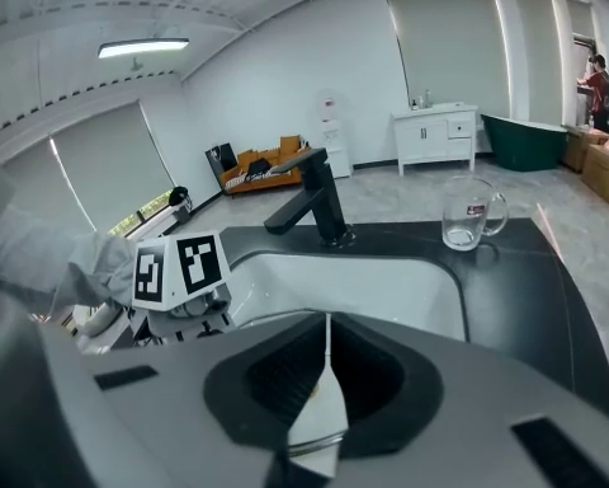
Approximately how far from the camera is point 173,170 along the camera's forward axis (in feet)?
10.611

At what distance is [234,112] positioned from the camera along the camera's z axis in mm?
2946

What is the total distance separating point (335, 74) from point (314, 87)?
0.370m

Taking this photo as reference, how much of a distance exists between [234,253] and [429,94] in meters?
2.789

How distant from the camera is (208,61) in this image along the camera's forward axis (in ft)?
7.962

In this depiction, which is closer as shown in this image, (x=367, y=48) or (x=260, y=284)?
(x=260, y=284)

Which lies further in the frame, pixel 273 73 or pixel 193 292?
pixel 273 73

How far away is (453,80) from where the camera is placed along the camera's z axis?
4.809 ft

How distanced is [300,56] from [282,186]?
6.780ft

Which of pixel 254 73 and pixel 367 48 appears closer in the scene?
pixel 367 48

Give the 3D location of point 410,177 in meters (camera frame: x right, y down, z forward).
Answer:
(1.314, -0.817, 2.062)

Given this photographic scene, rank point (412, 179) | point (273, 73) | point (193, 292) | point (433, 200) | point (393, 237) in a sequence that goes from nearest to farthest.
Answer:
1. point (193, 292)
2. point (393, 237)
3. point (433, 200)
4. point (412, 179)
5. point (273, 73)

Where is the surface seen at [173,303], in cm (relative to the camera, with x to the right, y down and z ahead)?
(-11.6, 5.4, 15.5)

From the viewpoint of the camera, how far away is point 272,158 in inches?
120.89

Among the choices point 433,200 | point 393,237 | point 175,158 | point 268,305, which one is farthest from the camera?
point 175,158

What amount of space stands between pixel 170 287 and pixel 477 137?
3208mm

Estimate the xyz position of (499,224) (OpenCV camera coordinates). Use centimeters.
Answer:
(31.7, -2.3, 22.0)

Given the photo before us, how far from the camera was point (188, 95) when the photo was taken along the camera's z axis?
3.007 metres

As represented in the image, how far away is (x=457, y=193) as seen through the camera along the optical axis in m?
0.213

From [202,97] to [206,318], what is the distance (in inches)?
174.18

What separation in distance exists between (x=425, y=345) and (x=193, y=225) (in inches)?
146.67

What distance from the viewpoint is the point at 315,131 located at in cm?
268.2

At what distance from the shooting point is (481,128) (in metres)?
1.602
